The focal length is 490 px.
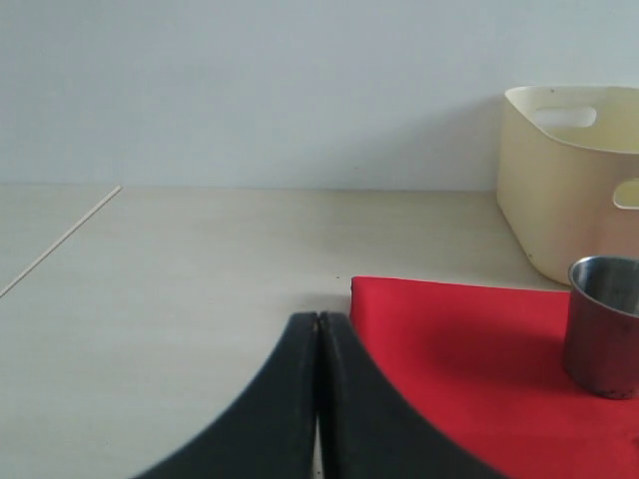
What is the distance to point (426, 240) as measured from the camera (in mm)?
577

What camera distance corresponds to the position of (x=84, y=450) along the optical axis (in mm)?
336

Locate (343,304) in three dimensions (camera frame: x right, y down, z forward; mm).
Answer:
(25, 83, 467)

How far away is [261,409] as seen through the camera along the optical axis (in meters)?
0.07

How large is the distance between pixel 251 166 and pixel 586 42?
1.487ft

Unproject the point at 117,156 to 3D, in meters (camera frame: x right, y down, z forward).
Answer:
(-0.289, -0.088, 0.715)

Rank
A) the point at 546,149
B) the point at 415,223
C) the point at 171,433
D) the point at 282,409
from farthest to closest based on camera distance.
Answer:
the point at 415,223 > the point at 546,149 > the point at 171,433 > the point at 282,409

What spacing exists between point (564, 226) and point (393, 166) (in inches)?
10.45

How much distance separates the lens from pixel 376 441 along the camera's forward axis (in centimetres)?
6.7

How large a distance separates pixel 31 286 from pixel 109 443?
235 millimetres

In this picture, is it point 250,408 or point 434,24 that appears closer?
point 250,408

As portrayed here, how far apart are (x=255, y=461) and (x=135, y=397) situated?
356 mm

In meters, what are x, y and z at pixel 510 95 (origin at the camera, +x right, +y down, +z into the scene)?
(0.239, -0.151, 0.613)

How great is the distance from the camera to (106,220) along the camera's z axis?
0.63 meters

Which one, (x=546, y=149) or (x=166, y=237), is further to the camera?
(x=166, y=237)

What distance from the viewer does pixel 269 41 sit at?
2.047ft

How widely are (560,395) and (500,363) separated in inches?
1.77

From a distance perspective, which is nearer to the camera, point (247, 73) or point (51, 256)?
point (51, 256)

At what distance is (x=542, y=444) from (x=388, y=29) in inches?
18.77

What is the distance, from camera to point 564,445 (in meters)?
0.32

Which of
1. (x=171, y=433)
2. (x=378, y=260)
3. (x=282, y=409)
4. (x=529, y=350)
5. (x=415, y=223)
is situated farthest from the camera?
(x=415, y=223)

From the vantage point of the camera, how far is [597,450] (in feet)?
1.03

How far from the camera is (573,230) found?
0.46 meters
